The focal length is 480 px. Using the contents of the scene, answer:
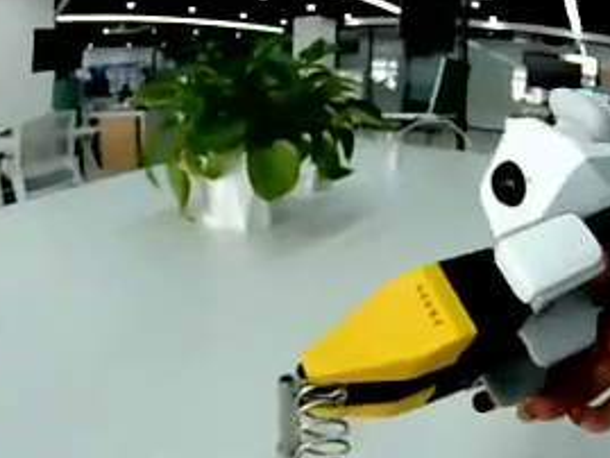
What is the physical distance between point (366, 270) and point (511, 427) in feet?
1.016

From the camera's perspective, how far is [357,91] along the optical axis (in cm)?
68.6

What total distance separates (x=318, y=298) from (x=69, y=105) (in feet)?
12.029

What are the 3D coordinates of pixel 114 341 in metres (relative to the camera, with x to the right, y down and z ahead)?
(-0.180, 0.101, 0.418)

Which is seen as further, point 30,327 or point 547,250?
point 30,327

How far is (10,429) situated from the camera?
0.286 metres

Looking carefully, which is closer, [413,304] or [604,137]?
[413,304]

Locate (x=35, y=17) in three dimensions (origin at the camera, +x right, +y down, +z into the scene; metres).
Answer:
(-2.843, -2.378, 4.213)

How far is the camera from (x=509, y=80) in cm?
543.5

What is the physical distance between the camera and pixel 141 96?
2.520ft

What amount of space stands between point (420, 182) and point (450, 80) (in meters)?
0.853

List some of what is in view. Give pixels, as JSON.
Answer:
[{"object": "spring", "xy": [323, 450]}]

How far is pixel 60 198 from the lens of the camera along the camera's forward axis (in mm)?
1011

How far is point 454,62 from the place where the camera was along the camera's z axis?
178.0 centimetres

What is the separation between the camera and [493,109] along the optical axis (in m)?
5.706

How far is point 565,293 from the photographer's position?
0.129m

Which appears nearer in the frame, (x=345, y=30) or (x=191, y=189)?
(x=191, y=189)

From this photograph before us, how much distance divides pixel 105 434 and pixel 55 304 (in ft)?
0.823
